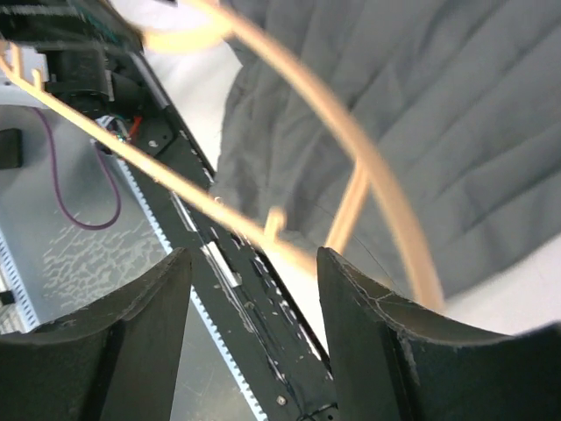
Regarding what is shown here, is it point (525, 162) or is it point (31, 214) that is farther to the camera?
point (31, 214)

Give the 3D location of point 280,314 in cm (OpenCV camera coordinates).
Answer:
(0.0, 13.3, 48.6)

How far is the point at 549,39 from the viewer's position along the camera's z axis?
35.2 centimetres

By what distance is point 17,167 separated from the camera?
0.693 metres

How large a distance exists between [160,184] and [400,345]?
535mm

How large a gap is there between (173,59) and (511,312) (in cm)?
53.0

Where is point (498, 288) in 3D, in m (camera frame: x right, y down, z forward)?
(0.218, 0.079, 0.392)

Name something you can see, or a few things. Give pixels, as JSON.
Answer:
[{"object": "hanger", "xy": [150, 170]}]

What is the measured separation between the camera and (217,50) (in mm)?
517

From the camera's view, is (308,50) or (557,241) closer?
(557,241)

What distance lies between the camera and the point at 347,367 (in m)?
0.101

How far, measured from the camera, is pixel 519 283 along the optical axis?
0.385 metres

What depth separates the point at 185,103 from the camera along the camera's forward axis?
542 millimetres

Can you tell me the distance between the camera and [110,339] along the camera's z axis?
0.066m

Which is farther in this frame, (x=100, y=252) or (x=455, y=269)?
(x=100, y=252)

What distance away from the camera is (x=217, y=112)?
1.704 ft

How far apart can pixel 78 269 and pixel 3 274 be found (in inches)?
8.92

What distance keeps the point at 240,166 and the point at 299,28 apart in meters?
0.172
